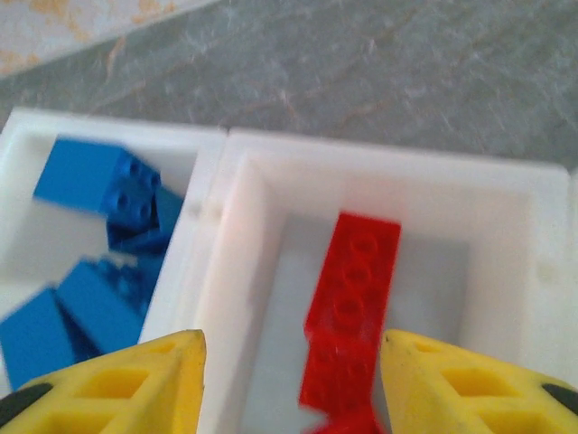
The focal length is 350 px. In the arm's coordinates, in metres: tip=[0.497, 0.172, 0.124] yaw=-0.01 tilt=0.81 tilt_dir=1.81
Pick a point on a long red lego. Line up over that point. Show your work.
Long red lego: at (354, 298)
Where the gripper would land: (329, 341)
Error right in the image ≈ 0.012 m
Error up in the image ≈ 0.018 m
Image right, in the arm's axes = (cos(yaw), sin(yaw)) = (cos(-0.01), sin(-0.01)) = (1.000, -0.010)
Image up, in the arm's axes = (-sin(yaw), cos(yaw)) = (0.010, 1.000)
Move = error right · image right + error up · image up = 0.012 · (1.000, -0.010) + 0.018 · (0.010, 1.000) = (0.012, 0.018) m
Goal = tip + move = (0.497, 0.172) + (0.012, 0.018) = (0.509, 0.190) m
Length of the move = √(0.012² + 0.018²) = 0.022 m
Lined up already (within 0.02 m)? 0.022 ≥ 0.02, so no
